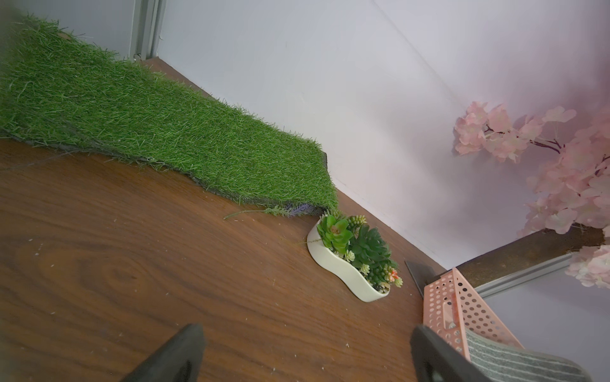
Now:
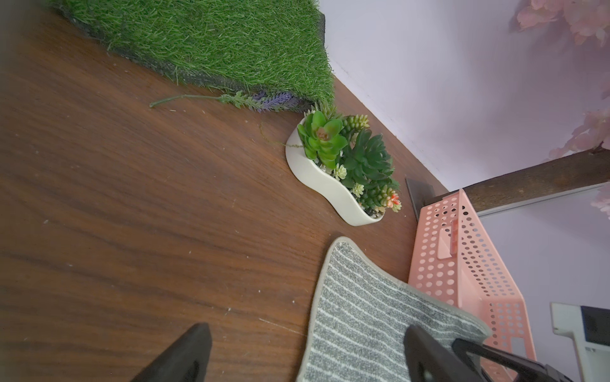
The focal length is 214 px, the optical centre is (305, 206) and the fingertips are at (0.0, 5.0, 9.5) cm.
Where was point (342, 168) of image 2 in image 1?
[351, 253]
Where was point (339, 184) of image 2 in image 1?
[350, 266]
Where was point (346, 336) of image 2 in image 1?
out of view
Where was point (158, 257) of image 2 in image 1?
[226, 321]
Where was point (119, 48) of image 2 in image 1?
[211, 188]
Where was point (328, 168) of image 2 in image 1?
[340, 253]
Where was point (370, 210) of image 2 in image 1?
[377, 286]
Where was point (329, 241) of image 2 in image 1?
[346, 315]
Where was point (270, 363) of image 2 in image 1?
out of view
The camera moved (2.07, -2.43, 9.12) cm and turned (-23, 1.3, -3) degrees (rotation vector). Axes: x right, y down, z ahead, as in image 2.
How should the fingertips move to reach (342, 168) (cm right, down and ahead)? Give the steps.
Match in image 1: (351, 253)
Lens distortion: small
Corrected for the turn = (351, 253) rotated by (23, -1.3, 3) degrees = (345, 168)
Parallax in x = 345 − 342 = 3 px, too small to triangulate
Estimated depth ≈ 24.9 cm
Right of the camera ≈ 4.4 cm
Down from the camera ≈ -4.1 cm
Offset = (right, down, depth) − fingertips = (4.4, -4.1, 24.9) − (0.0, 5.0, 9.5) = (4.4, -9.1, 15.4) cm
Between the fingers? no
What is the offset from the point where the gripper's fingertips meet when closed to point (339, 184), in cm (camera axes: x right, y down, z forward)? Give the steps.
Match in image 1: (350, 266)
Lens distortion: small
Corrected for the turn = (350, 266) rotated by (23, -1.3, 3) degrees = (343, 180)
Parallax in x = 343 − 339 = 4 px, too small to triangulate
Estimated depth ≈ 25.4 cm
Right of the camera ≈ 4.1 cm
Down from the camera ≈ -2.4 cm
Offset = (right, down, depth) − fingertips = (4.1, -2.4, 25.4) − (0.0, 5.0, 9.5) = (4.1, -7.4, 15.9) cm
Between the fingers? no
